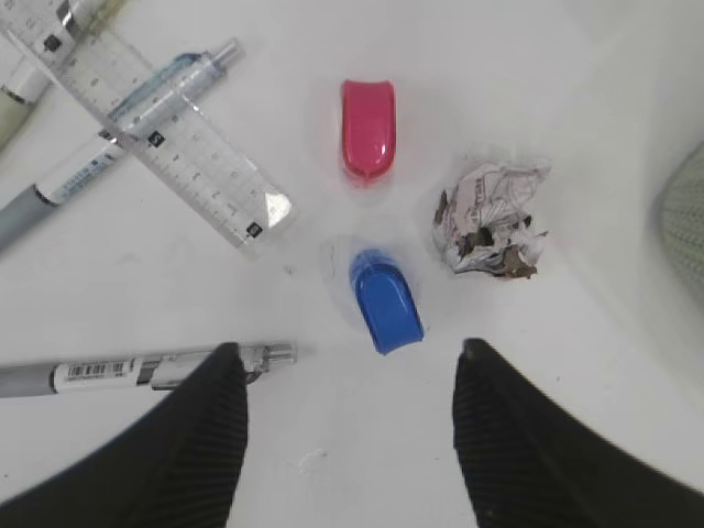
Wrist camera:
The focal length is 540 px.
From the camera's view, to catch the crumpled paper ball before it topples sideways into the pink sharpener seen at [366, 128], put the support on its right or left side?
left
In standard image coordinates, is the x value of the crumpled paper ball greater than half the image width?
yes
